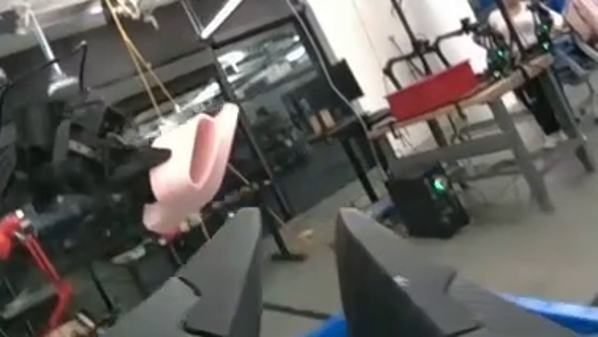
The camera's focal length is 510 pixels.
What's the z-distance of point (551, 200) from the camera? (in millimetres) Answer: 3575 millimetres.
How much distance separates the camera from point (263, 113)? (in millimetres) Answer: 5444 millimetres.
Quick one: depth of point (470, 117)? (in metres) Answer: 3.879 metres.
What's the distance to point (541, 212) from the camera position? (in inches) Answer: 136.3 inches.
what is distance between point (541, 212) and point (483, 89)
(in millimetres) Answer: 881 millimetres.
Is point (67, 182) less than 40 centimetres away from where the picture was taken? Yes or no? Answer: No.
